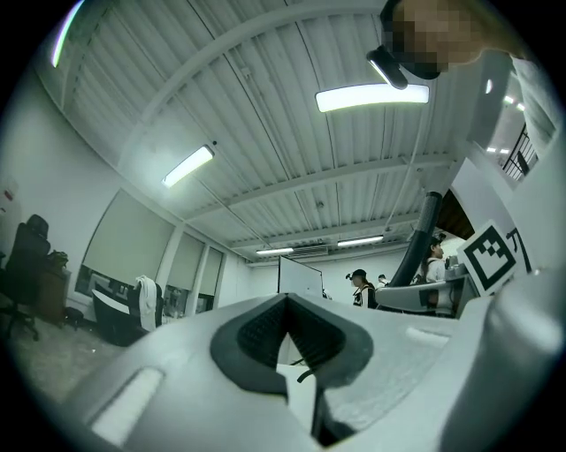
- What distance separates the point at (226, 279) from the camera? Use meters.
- That's 3.69 meters.
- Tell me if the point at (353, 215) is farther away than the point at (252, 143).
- yes
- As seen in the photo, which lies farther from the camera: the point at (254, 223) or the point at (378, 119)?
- The point at (254, 223) is the more distant one.
